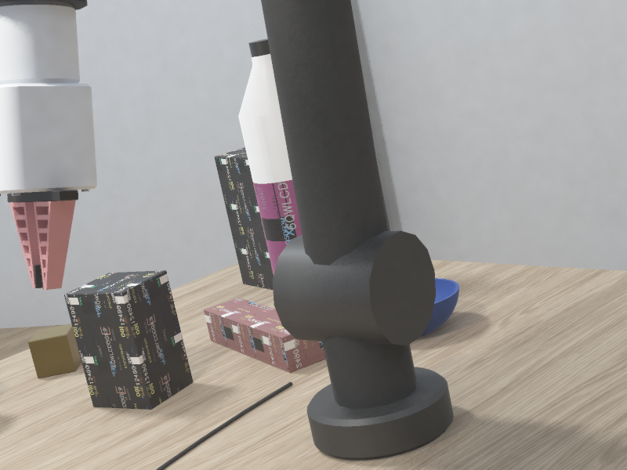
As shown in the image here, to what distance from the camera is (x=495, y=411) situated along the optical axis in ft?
3.264

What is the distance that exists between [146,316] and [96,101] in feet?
12.227

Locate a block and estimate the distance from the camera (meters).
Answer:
[55,351], 1.344 meters

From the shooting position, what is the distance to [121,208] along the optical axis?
488.3 cm

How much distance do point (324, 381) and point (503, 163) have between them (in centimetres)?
308.0

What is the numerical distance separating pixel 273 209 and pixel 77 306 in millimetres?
282

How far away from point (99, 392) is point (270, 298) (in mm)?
328

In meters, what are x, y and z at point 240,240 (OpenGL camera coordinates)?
(-0.094, -0.007, -1.547)

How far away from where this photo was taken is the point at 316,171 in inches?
36.55

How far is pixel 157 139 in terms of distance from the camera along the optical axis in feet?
15.465

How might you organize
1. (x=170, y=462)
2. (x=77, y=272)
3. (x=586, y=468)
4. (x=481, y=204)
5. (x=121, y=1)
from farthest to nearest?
1. (x=77, y=272)
2. (x=121, y=1)
3. (x=481, y=204)
4. (x=170, y=462)
5. (x=586, y=468)

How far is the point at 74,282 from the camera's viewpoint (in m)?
5.099

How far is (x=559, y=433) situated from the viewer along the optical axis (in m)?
0.928

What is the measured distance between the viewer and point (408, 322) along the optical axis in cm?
95.0

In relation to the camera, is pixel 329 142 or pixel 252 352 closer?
pixel 329 142

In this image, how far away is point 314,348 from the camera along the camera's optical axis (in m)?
1.205

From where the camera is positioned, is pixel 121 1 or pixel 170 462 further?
pixel 121 1

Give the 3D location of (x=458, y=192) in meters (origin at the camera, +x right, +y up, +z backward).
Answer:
(0.508, 0.150, -4.239)
